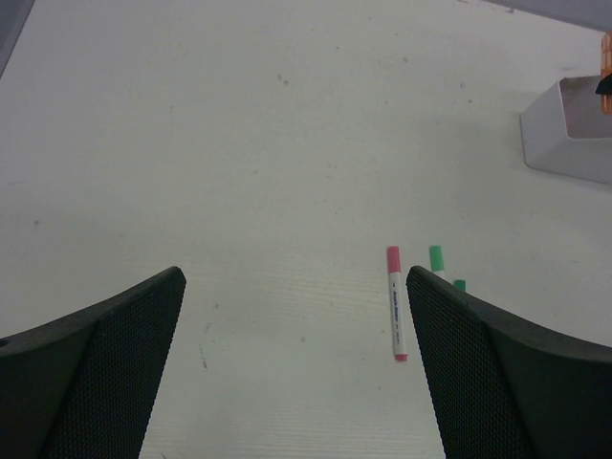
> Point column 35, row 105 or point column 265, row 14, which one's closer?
point column 35, row 105
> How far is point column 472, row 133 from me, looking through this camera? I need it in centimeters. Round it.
50 centimetres
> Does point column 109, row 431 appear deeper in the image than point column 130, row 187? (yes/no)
no
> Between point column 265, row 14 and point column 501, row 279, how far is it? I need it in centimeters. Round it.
46 centimetres
